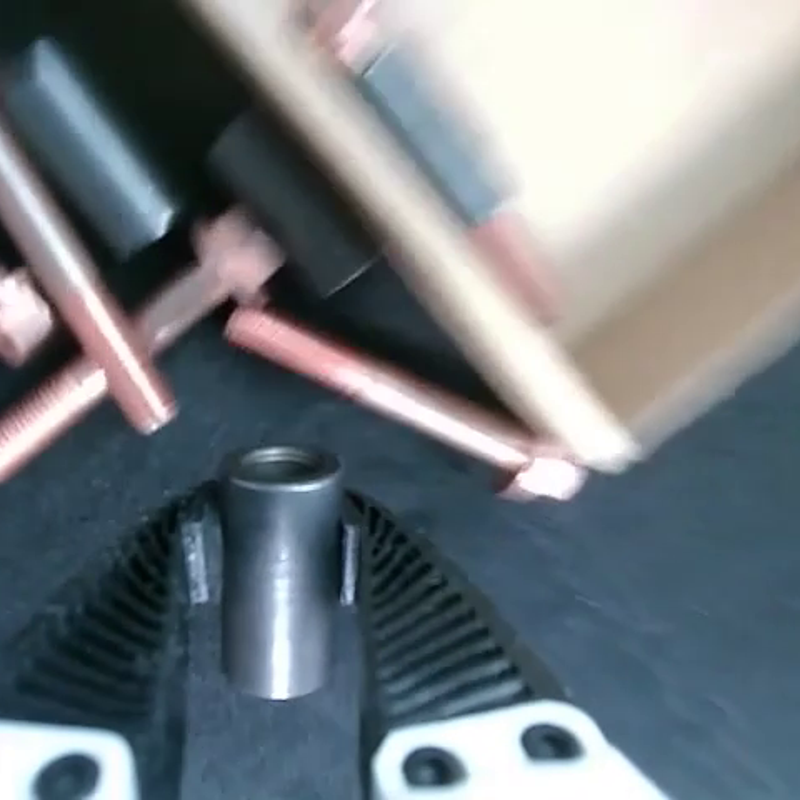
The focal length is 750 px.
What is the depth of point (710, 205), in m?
0.168
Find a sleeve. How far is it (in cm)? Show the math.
Pixel: (280, 567)
Edges: (283, 447), (283, 699)
Size in the image = 699 - 447 = 252 px
Real size: about 4.1 cm
Distance from the camera = focal length * real size / size in the image = 750 * 4.1 / 252 = 12.2 cm
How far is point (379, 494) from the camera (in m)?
0.179
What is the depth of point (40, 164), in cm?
14.1
